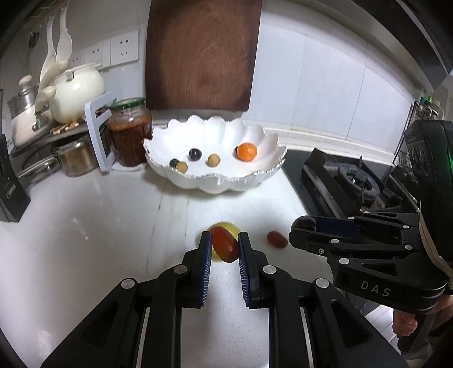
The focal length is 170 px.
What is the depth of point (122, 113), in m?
0.28
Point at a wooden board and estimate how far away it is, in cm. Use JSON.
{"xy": [200, 44], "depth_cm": 29.2}
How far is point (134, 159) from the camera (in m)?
0.34
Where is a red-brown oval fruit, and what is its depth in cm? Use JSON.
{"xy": [225, 245], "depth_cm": 11.0}
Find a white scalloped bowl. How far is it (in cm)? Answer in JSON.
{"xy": [213, 136], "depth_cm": 44.4}
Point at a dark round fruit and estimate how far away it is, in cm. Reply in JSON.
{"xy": [305, 222], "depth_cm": 15.0}
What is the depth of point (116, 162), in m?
0.36
